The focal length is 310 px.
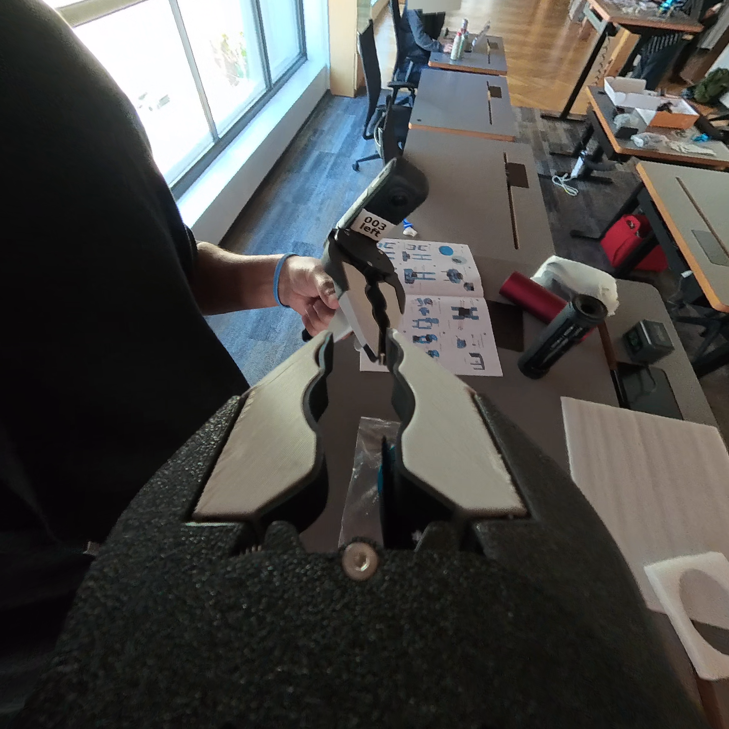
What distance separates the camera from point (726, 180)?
1.778 m

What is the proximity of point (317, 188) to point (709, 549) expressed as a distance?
10.688 feet

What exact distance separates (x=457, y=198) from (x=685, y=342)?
1909 millimetres

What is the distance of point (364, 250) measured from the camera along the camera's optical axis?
0.317 metres

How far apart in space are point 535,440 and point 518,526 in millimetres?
569

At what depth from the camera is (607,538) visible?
5.9 centimetres

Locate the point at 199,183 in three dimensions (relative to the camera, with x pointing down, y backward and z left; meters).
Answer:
(-1.342, -2.274, 1.220)

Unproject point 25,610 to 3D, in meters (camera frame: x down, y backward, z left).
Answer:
(0.171, -0.215, 0.237)

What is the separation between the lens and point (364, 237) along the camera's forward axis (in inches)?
13.14

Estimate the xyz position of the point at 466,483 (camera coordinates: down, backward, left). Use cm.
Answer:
(2.6, -6.8, -2.3)

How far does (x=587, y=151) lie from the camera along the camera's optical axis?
3.267 metres

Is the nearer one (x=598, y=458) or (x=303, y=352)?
(x=303, y=352)

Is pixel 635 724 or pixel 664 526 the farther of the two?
pixel 664 526

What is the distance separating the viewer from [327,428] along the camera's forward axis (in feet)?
1.776

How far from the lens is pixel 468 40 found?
329.8 cm

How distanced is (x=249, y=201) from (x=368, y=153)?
57.61 inches

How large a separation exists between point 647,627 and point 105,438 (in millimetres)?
317

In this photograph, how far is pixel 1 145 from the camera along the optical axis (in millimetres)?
177

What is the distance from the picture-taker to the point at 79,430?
9.02 inches

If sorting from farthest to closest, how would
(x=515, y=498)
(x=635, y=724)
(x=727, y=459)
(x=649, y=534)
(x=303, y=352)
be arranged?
(x=727, y=459), (x=649, y=534), (x=303, y=352), (x=515, y=498), (x=635, y=724)

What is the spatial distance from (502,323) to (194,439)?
2.336 ft

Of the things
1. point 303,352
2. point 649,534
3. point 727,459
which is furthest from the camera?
point 727,459

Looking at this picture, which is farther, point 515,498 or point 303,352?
point 303,352
